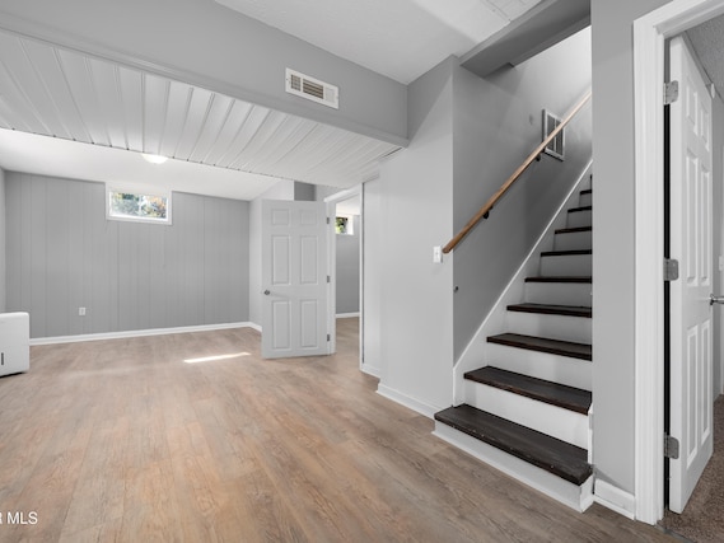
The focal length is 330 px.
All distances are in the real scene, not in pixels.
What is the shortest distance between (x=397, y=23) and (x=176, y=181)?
4849mm

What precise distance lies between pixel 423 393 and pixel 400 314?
2.15ft

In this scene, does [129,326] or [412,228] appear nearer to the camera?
[412,228]

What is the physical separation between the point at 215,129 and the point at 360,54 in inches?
46.1

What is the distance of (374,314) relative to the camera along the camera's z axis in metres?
3.71

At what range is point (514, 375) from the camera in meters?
2.18

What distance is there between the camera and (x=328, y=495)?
163 centimetres

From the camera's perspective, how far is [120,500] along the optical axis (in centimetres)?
164

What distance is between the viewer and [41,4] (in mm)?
1586

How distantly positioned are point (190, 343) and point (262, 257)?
2101mm

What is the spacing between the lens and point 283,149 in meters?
2.77

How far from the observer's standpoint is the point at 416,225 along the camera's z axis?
2.64m

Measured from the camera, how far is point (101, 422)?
8.25ft

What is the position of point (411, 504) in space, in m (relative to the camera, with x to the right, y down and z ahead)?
(0.24, 1.09, 1.54)

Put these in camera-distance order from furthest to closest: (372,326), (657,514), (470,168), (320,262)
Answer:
1. (320,262)
2. (372,326)
3. (470,168)
4. (657,514)

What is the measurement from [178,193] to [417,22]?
5.72m

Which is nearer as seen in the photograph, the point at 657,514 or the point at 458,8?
the point at 657,514

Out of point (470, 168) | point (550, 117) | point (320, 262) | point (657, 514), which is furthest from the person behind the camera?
point (320, 262)

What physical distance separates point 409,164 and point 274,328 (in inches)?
109

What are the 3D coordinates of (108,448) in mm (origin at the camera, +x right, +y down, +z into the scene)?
(-1574, 1106, 2140)

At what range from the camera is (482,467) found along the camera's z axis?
71.1 inches

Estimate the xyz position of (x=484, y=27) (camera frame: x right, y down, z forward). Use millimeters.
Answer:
(796, -1579, 2089)

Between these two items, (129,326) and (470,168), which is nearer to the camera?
(470,168)
